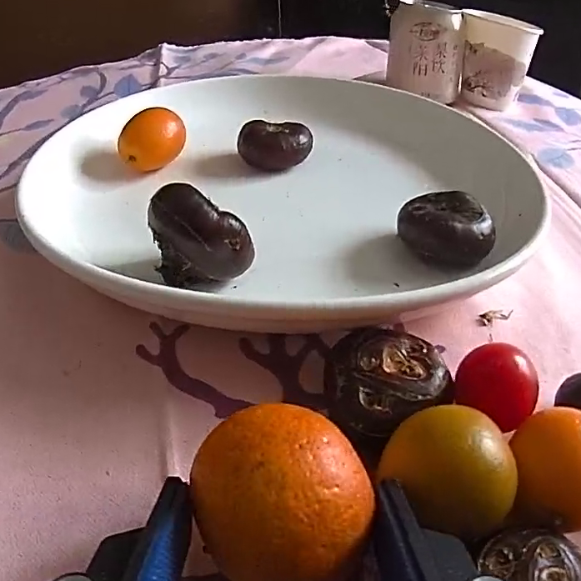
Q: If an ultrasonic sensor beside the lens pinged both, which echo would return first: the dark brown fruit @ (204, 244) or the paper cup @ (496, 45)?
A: the dark brown fruit
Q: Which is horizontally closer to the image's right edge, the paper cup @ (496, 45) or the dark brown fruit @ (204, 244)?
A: the paper cup
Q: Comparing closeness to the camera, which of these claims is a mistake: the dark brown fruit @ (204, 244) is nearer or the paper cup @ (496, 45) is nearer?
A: the paper cup is nearer
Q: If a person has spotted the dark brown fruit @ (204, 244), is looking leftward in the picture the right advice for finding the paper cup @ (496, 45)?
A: no
